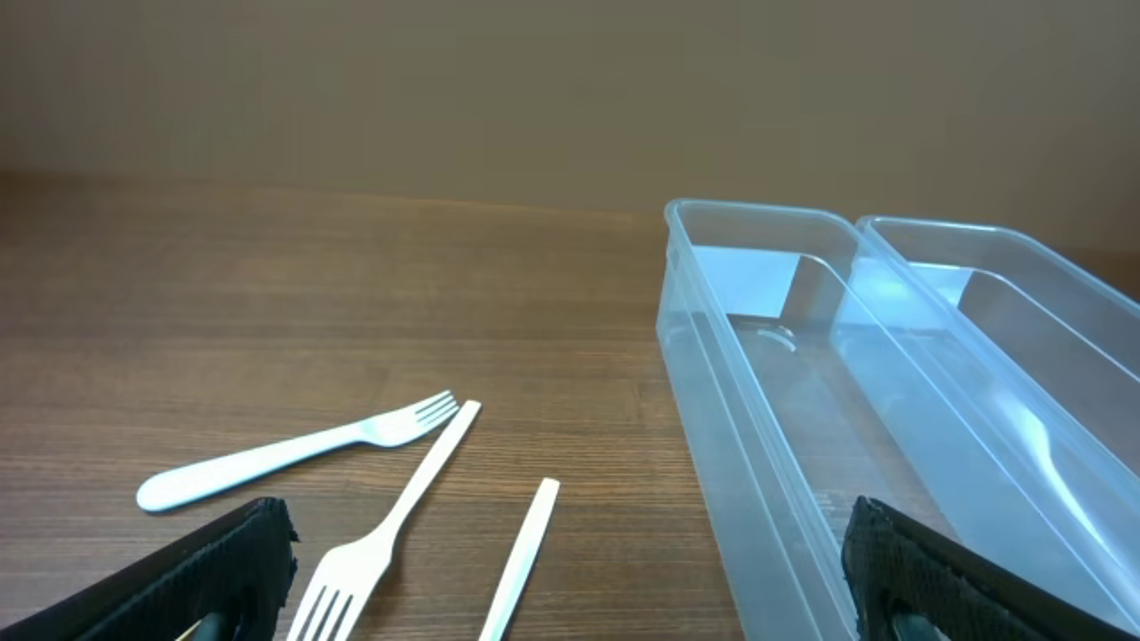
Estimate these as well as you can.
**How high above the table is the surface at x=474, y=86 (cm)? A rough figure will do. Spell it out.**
twelve centimetres

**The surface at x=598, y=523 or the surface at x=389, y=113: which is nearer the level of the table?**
the surface at x=598, y=523

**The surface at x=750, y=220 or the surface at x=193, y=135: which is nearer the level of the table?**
the surface at x=193, y=135

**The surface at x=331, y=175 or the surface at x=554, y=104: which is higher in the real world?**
the surface at x=554, y=104

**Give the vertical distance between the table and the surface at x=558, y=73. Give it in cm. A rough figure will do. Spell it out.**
thirteen centimetres

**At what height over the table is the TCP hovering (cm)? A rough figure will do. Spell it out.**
seventeen centimetres

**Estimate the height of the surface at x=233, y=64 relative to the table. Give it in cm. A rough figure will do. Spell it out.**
twelve centimetres

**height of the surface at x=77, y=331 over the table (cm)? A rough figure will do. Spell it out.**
zero centimetres

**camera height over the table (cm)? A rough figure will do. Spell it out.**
twenty-five centimetres

